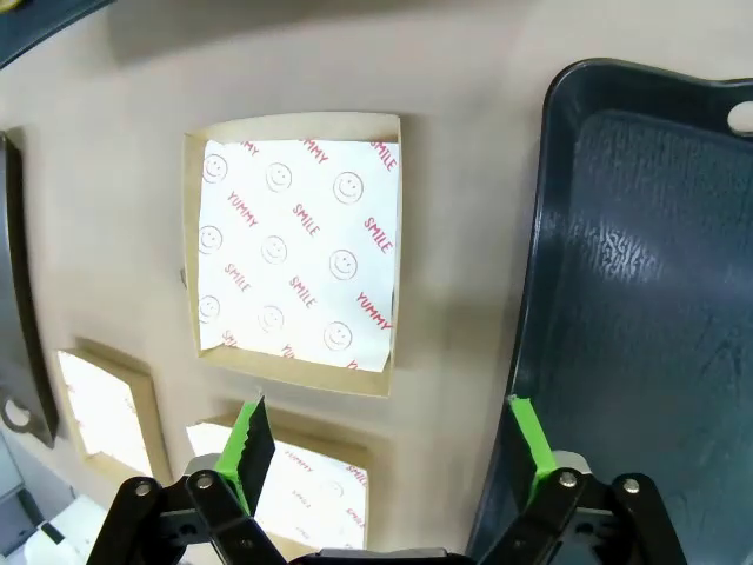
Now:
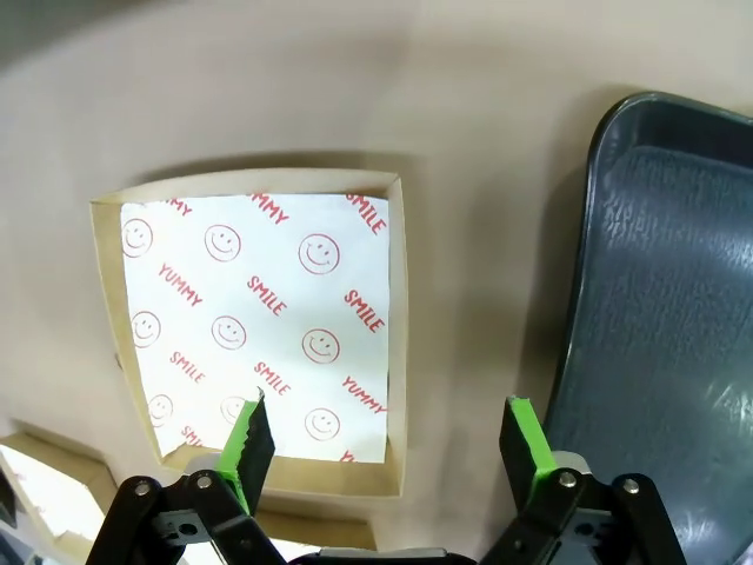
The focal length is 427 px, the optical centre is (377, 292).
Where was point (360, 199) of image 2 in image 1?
[380, 145]
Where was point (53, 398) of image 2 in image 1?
[119, 311]
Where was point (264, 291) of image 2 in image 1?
[304, 216]
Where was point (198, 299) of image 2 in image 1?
[254, 222]
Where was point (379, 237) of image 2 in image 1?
[392, 173]
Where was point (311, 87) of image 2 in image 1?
[352, 65]
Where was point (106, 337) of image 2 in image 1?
[176, 253]
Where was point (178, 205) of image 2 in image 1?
[249, 146]
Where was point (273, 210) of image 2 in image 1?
[318, 152]
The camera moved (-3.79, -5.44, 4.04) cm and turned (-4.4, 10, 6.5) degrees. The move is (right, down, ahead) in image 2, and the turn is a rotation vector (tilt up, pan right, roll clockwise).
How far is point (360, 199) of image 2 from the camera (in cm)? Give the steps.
In image 1: (380, 145)
Lens distortion: small
With the camera's turn undone = (380, 145) rotated by (4.4, -10, -6.5) degrees = (284, 109)
Shift in y = 109 - 199 = -90 px
Pixels from centre = 109 - 292 = -183 px
Depth = (focal length * move down - pixels from centre * move ahead) / shift = (427 * (-5.44) - (-183) * 4.04) / (-90) = (-2322.88 - (-739.32)) / (-90) = -1583.56 / (-90) = 17.6 cm
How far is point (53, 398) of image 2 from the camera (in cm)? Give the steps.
In image 1: (119, 311)
Lens distortion: too large to triangulate
Depth: about 23.7 cm
